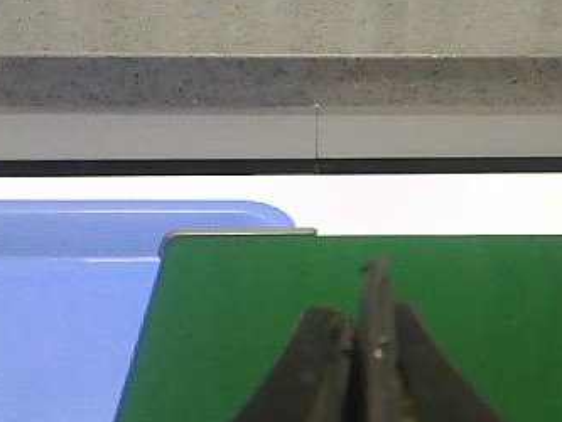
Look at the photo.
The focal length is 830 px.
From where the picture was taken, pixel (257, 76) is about 560 millimeters away.
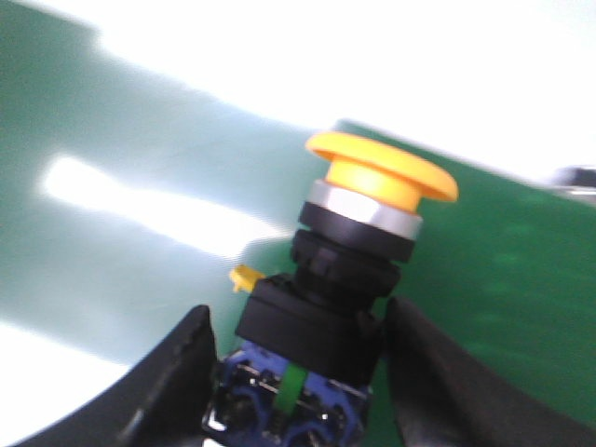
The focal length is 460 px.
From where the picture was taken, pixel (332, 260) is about 103 millimeters away.
